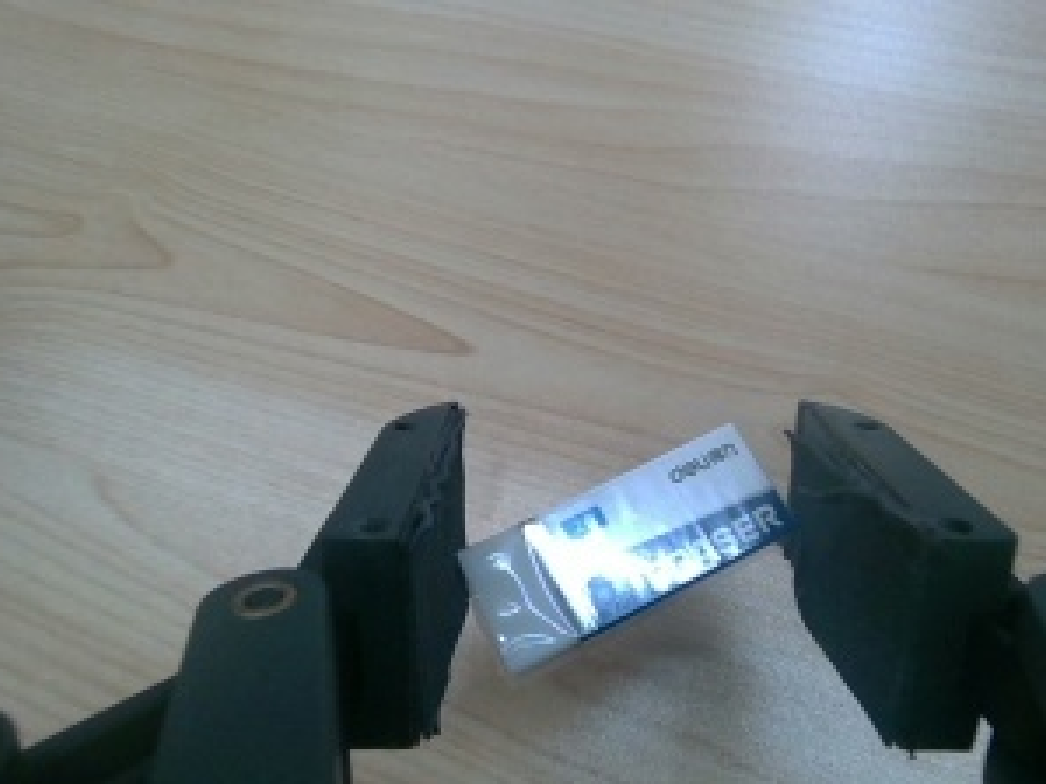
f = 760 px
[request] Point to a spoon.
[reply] Not in the image.
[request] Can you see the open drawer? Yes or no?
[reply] No.
